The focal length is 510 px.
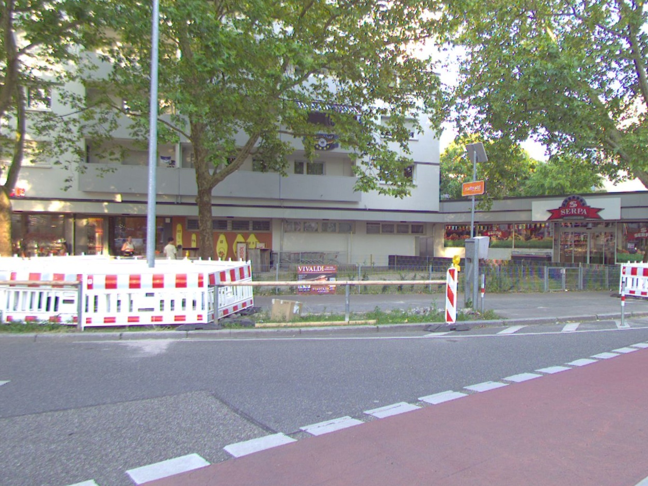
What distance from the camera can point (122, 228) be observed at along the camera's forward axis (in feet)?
110

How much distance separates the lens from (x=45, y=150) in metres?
23.1

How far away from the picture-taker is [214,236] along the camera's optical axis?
94.3 feet

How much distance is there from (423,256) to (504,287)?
32.9ft

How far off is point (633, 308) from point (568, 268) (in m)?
5.08

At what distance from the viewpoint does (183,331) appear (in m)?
8.96

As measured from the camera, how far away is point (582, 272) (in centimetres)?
1803

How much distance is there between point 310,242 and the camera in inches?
1185

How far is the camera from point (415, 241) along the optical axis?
31727 millimetres

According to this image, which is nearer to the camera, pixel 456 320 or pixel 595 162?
pixel 456 320

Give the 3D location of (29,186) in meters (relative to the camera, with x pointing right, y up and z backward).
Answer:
(-14.81, 2.74, -26.61)

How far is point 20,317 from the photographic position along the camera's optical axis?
9.26 metres

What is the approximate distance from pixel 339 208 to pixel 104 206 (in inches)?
471

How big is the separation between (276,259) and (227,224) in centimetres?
396

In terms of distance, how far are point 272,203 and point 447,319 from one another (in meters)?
20.5

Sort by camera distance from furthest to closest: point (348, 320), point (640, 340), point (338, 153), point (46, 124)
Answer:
point (338, 153) → point (46, 124) → point (348, 320) → point (640, 340)

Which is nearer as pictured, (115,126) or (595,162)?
(115,126)

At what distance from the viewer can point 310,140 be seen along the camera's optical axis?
83.1ft

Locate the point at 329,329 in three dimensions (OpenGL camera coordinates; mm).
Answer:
(114, -1539, -9484)

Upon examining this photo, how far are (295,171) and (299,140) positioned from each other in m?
2.30

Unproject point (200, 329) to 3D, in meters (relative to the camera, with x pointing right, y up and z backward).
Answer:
(-2.14, -1.45, -9.05)

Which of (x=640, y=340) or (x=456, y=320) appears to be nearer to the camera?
(x=640, y=340)

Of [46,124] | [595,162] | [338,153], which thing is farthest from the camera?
[338,153]
